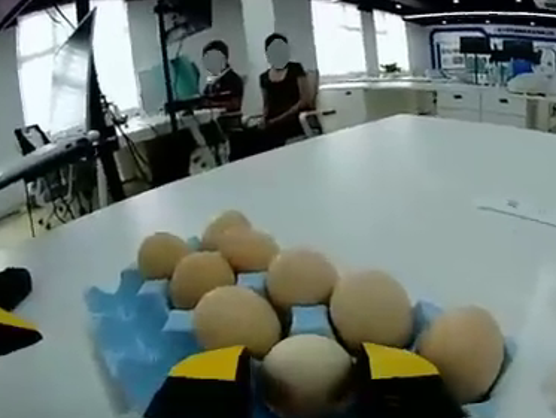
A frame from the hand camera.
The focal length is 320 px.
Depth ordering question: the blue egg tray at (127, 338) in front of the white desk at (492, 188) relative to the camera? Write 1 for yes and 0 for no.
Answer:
1
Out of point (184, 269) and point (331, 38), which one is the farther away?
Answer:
point (331, 38)
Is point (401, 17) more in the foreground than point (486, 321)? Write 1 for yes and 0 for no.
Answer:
0
